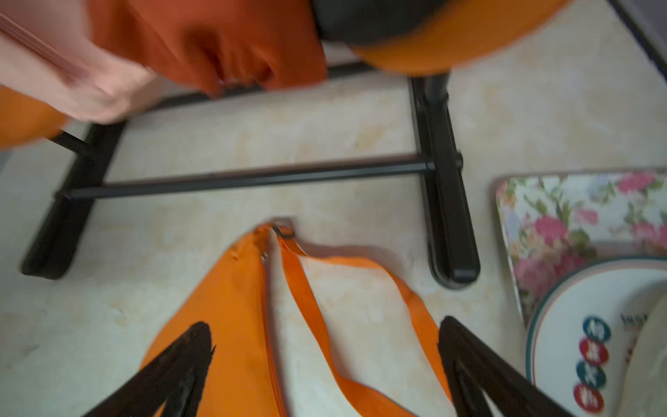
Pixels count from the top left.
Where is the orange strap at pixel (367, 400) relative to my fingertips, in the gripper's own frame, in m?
0.033 meters to the right, 0.156 meters down and 0.052 meters forward
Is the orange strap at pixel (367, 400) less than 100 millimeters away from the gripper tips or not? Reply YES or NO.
NO
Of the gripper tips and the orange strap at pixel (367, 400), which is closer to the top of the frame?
the gripper tips
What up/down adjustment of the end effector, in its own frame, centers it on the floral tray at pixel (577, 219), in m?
0.027 meters down
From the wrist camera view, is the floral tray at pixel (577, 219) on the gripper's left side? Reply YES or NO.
NO
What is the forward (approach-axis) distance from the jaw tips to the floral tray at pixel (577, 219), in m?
0.133 meters
